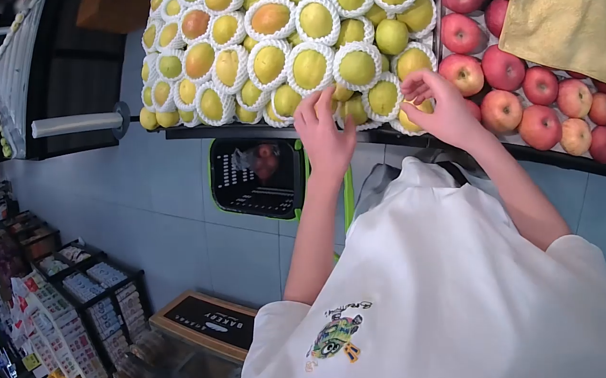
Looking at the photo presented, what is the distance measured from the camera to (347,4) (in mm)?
415

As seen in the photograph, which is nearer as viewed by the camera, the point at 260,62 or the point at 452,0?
the point at 452,0

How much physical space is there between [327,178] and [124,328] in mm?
2580

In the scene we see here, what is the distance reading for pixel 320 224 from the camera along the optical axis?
47.5cm

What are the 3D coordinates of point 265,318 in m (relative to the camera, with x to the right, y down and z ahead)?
(-0.059, 0.187, 0.398)

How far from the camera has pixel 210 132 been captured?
0.853 metres

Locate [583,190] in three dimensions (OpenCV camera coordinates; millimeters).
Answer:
(1475, -28, 1030)

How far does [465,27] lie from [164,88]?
2.107 feet

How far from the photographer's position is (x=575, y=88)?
1.148 feet

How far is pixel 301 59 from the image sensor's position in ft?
1.537

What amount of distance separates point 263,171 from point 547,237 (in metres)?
1.468

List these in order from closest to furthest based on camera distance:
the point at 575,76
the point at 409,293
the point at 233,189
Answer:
the point at 409,293, the point at 575,76, the point at 233,189

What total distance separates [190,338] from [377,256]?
1568 millimetres

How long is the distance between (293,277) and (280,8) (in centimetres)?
46.5

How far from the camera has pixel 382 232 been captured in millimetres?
370

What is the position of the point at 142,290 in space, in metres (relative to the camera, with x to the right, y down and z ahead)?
(-1.537, 0.894, 2.342)

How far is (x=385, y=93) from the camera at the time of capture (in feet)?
1.585

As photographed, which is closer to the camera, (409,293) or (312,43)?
(409,293)

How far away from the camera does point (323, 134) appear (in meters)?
0.452

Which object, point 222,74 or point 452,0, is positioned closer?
point 452,0

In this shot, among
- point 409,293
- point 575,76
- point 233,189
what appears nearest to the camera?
point 409,293

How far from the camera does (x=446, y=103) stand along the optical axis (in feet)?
1.157

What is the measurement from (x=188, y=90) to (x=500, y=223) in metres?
0.660
